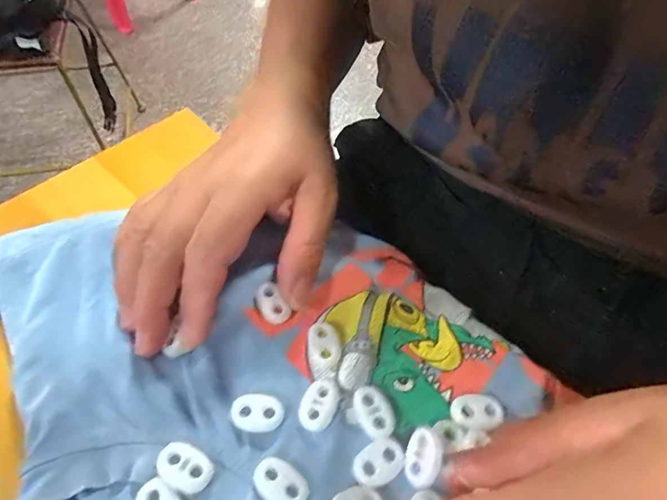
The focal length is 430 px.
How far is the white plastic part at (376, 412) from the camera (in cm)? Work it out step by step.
Endpoints: (374, 386), (374, 439)
True span ≈ 2.3 cm
Span in pixels = 439 − 386 = 53 px
Depth = focal length × true span / span in pixels = 430 × 2.3 / 53 = 18.7 cm
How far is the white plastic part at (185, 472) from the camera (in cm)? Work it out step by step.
Endpoints: (160, 451), (208, 484)
True span ≈ 2.3 cm
Span in pixels = √((208 − 160)² + (484 − 451)²) = 58 px
Depth = focal length × true span / span in pixels = 430 × 2.3 / 58 = 17.1 cm
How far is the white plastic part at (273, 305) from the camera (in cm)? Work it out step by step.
Endpoints: (259, 286), (283, 322)
True span ≈ 2.2 cm
Span in pixels = √((283 − 259)² + (322 − 286)²) = 43 px
Depth = focal length × true span / span in pixels = 430 × 2.2 / 43 = 22.0 cm
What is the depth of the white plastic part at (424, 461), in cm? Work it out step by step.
Endpoints: (427, 425), (419, 488)
True span ≈ 2.5 cm
Span in pixels = √((427 − 419)² + (488 − 425)²) = 64 px
Depth = focal length × true span / span in pixels = 430 × 2.5 / 64 = 16.8 cm
